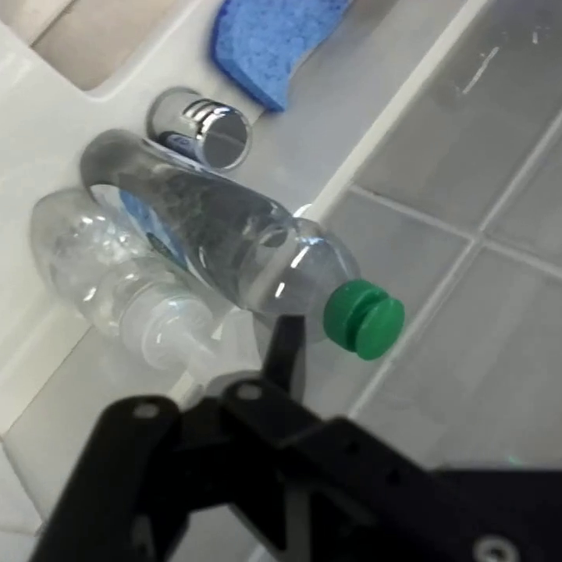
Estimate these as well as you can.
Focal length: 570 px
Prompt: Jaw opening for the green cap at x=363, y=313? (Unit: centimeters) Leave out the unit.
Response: 3.4

